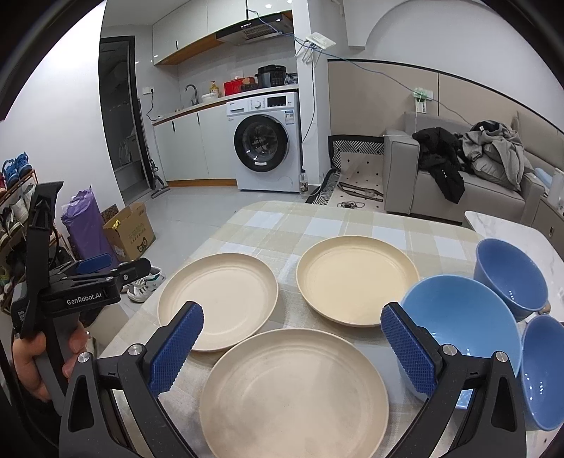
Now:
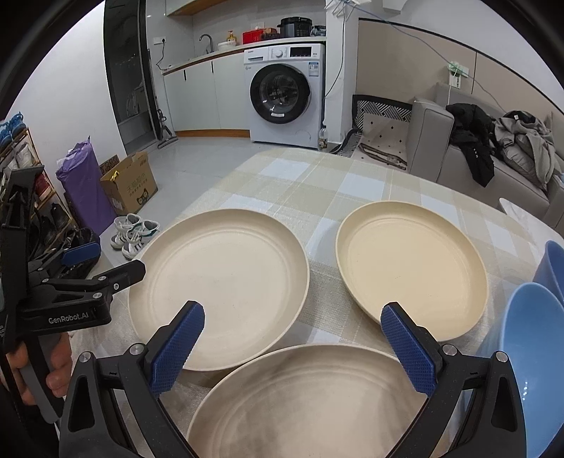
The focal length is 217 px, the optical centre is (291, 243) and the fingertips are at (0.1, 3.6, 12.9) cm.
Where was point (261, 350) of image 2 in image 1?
[245, 337]
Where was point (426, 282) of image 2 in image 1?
[367, 290]
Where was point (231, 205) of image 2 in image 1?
[225, 250]
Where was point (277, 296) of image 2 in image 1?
[259, 306]
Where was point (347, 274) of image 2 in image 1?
[305, 290]
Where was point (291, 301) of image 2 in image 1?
[269, 309]
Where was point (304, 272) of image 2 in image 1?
[274, 290]
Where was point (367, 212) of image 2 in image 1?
[322, 246]
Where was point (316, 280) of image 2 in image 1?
[285, 295]
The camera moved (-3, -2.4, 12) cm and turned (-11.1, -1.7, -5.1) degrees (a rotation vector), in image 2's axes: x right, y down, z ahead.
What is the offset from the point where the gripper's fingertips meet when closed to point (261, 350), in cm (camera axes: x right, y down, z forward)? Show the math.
In image 1: (245, 337)
Lens distortion: small
Corrected for the turn = (245, 337) rotated by (11.1, 1.7, 5.1) degrees = (248, 286)
Disparity in y = 286 - 350 = -64 px
Pixels from centre = 286 - 243 = 43 px
Depth = (focal length * move down - pixels from centre * move ahead) / disparity = (217 * (-2.4) - 43 * 12) / (-64) = (-520.8 - 516) / (-64) = -1036.8 / (-64) = 16.2 cm
Right of the camera: about -2.5 cm
Down from the camera: about 8.8 cm
Offset = (right, down, depth) - fingertips = (-2.5, 8.8, 16.2) - (0.1, 3.6, 12.9) = (-2.6, 5.2, 3.3) cm
Between the fingers? no
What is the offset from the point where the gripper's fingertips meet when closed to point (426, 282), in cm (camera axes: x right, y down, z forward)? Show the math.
In image 1: (367, 290)
Lens distortion: too large to triangulate
Estimated depth: about 21.8 cm
Right of the camera: about 16.0 cm
Down from the camera: about 4.7 cm
Offset = (right, down, depth) - fingertips = (16.0, 4.7, 21.8) - (0.1, 3.6, 12.9) = (15.9, 1.1, 8.9) cm
Between the fingers? no
